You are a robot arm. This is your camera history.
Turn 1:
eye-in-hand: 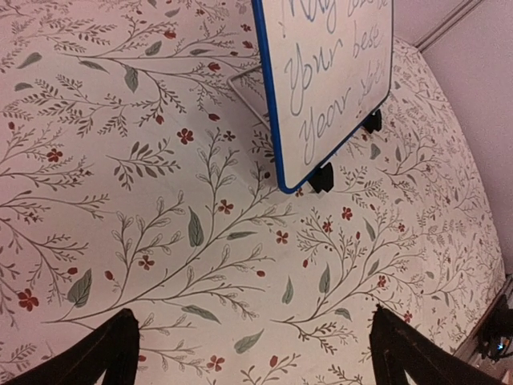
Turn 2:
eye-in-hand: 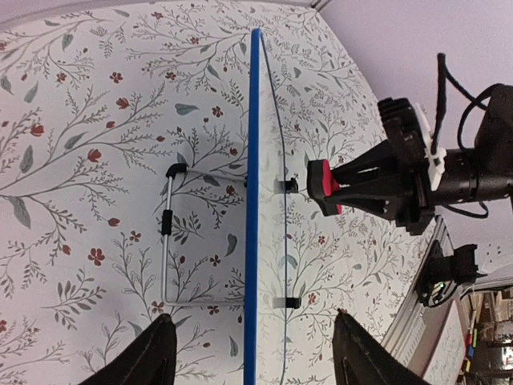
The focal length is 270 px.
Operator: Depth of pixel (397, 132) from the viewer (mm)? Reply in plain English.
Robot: That's 166 mm.
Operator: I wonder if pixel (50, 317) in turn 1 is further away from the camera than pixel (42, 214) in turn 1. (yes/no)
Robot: No.
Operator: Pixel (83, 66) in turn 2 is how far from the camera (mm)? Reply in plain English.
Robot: It's roughly 268 mm from the lens.
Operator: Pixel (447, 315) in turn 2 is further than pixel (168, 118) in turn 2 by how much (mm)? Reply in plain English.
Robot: 265 mm, approximately.
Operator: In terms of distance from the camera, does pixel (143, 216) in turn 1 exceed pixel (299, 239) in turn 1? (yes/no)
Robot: No.
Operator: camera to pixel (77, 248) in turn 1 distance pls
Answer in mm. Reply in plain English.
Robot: Pixel (77, 248) in turn 1 sits about 186 mm away.
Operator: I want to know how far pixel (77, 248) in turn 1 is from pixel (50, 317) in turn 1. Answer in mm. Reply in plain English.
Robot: Straight line: 63 mm.
